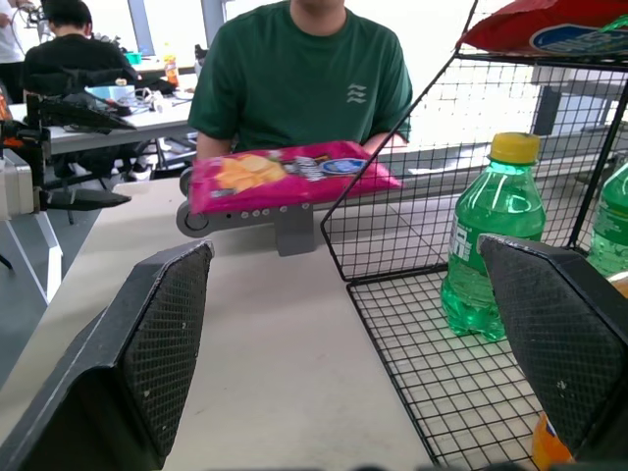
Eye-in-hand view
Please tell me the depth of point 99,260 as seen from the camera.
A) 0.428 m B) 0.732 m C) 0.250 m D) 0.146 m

A) 0.428 m

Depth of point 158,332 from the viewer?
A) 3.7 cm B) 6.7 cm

B) 6.7 cm

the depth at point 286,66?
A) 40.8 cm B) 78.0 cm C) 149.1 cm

B) 78.0 cm

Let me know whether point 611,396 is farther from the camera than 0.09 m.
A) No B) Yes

A) No

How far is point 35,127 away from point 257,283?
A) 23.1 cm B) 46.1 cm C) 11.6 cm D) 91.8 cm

A) 23.1 cm

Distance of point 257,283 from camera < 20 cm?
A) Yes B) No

B) No

